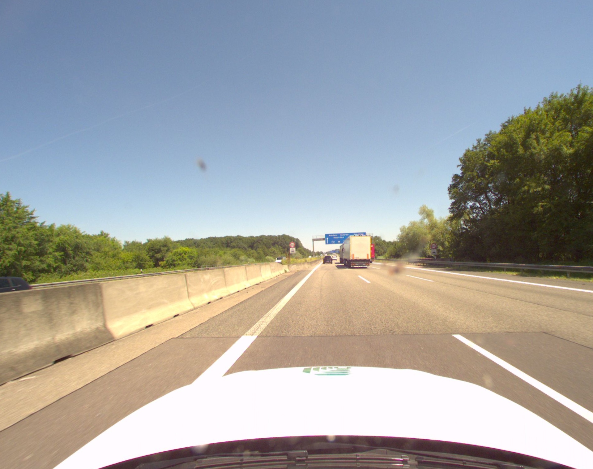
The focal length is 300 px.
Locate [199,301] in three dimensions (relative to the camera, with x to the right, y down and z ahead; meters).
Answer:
(-3.13, 2.20, 10.16)

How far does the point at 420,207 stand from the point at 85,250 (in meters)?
66.4

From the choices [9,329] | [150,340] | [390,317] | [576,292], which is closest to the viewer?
[9,329]

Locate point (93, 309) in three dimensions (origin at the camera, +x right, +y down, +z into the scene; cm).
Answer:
(-378, 141, 596)

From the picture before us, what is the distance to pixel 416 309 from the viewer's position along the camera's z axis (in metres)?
8.23

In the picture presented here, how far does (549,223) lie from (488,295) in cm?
1710

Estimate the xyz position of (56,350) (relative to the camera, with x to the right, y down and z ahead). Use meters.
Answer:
(-3.70, 1.80, 4.96)

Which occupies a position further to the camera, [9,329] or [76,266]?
[76,266]

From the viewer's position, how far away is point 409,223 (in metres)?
64.8

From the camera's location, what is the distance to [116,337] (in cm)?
614

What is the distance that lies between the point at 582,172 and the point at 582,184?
94 cm

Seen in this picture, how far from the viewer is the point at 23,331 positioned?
4.65 metres

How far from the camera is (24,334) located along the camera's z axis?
4.67m

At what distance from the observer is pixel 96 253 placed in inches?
1959

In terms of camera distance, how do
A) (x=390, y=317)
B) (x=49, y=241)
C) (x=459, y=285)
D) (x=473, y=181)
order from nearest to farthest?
(x=390, y=317) < (x=459, y=285) < (x=473, y=181) < (x=49, y=241)

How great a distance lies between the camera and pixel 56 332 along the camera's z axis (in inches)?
203

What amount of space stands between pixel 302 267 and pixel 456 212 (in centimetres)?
2045

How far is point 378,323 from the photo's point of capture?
21.7 feet

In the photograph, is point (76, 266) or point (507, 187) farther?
point (76, 266)

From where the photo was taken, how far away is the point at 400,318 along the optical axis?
6.95 m

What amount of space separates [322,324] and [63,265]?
5890 centimetres

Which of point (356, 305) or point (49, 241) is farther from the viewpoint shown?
point (49, 241)

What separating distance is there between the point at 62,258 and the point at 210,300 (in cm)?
5273
